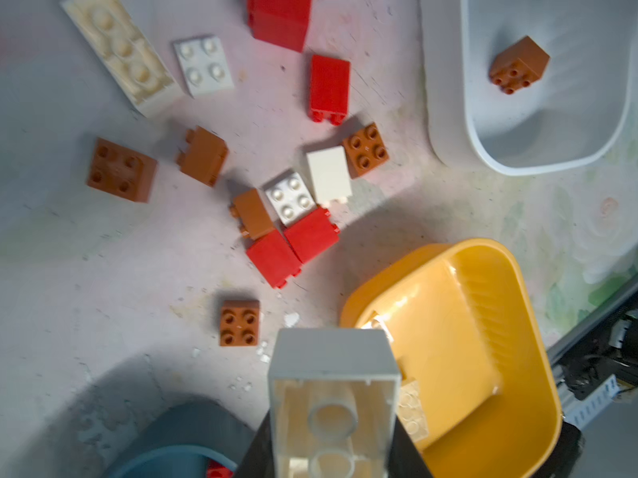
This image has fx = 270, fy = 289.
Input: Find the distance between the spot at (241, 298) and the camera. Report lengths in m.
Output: 0.239 meters
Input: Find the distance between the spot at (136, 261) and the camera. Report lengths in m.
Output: 0.219 meters
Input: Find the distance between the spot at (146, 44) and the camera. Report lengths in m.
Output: 0.193 meters
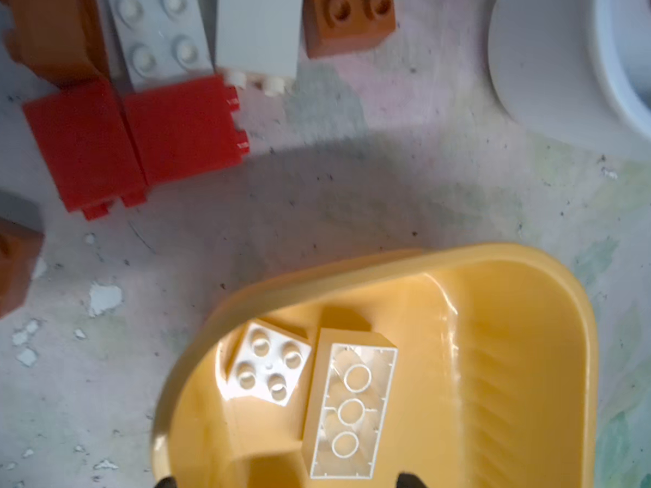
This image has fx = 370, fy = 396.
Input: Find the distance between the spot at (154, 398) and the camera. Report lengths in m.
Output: 0.165 meters
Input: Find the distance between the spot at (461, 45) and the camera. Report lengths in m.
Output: 0.187 meters
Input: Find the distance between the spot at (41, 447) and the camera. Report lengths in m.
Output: 0.152 meters
